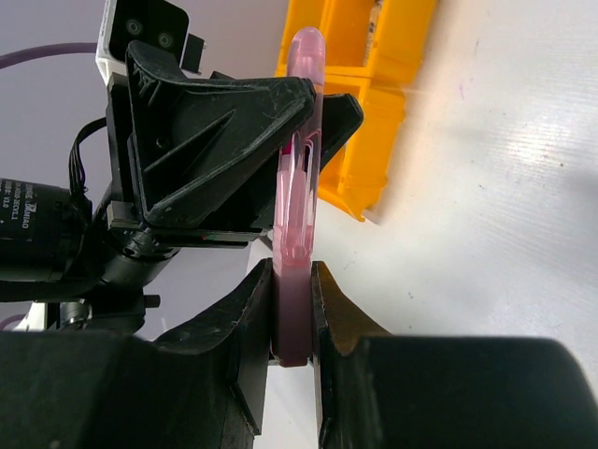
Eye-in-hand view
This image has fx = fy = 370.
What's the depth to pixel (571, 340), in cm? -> 31.4 cm
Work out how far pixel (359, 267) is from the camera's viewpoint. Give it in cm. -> 54.7 cm
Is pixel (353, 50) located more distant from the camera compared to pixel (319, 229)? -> no
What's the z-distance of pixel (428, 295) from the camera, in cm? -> 44.2 cm
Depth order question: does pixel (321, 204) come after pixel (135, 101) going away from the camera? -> yes
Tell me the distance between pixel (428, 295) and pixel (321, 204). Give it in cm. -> 25.1 cm
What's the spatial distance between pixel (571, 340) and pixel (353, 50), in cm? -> 43.2 cm
